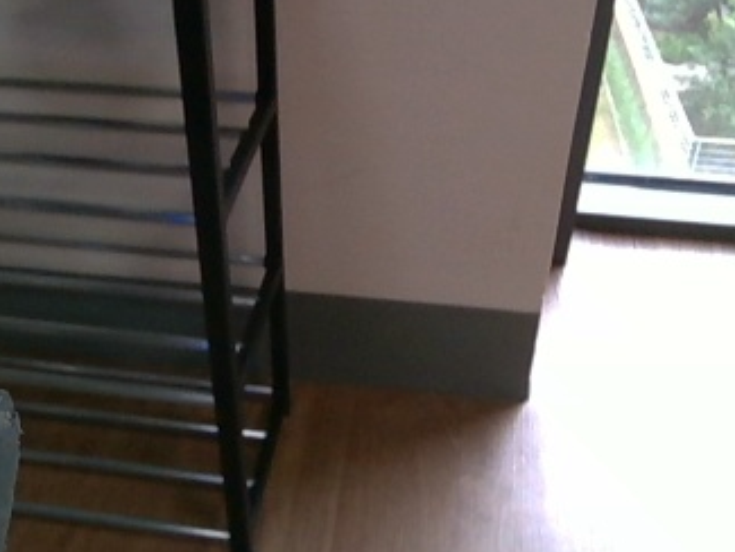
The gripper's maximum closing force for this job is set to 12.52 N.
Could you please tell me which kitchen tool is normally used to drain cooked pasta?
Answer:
A colander
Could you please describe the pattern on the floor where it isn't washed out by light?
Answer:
It has a brown wood-grain pattern.
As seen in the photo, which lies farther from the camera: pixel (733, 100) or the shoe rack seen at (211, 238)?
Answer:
pixel (733, 100)
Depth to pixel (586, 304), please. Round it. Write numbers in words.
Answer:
one hundred six centimetres
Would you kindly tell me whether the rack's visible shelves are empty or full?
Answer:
Empty
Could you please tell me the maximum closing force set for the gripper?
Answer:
12.52 N
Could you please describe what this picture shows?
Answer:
A black metal rack with several rows of horizontal bars stands on a wood-look floor beside a pale wall with a grey baseboard, with a bright window on the right looking out on greenery.
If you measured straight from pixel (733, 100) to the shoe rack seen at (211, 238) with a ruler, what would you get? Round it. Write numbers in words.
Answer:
eighty-four centimetres
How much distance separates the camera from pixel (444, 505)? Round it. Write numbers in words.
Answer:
eighty-two centimetres
